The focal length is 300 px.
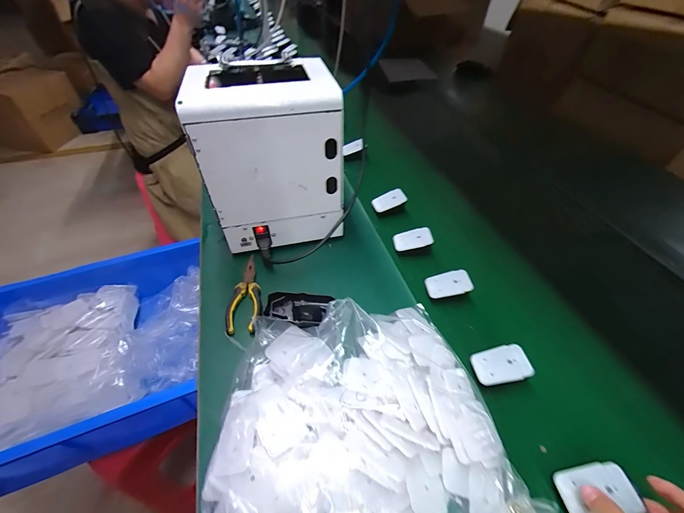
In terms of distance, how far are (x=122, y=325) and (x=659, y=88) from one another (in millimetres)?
1797

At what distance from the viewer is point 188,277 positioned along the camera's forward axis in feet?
2.211

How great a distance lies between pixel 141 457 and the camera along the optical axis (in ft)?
2.122

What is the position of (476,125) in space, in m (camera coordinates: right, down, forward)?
(0.710, -0.693, 1.606)

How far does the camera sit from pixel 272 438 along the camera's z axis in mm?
326

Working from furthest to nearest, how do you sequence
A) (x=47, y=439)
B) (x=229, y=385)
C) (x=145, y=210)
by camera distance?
(x=145, y=210) > (x=47, y=439) > (x=229, y=385)

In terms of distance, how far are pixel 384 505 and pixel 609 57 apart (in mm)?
1602

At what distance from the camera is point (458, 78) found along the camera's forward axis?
4.788ft

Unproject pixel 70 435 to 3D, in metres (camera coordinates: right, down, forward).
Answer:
(-0.427, 0.281, 0.478)

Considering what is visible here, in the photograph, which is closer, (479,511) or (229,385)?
(479,511)

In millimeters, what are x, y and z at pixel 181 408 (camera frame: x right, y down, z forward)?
(-299, 283, 567)

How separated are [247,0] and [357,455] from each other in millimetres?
2807

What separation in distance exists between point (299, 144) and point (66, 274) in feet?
2.157

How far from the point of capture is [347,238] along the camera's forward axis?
60.1cm

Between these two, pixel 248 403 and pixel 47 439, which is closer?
pixel 248 403

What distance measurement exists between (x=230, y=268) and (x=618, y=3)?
1643 mm

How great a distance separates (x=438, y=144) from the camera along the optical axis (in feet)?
5.731

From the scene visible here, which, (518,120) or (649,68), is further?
(518,120)

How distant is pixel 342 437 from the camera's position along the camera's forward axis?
327 mm

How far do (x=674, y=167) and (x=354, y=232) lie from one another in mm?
1376

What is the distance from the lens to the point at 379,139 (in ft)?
5.294

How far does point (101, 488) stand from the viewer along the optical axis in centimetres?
89.9

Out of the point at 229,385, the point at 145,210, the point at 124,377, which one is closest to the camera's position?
the point at 229,385
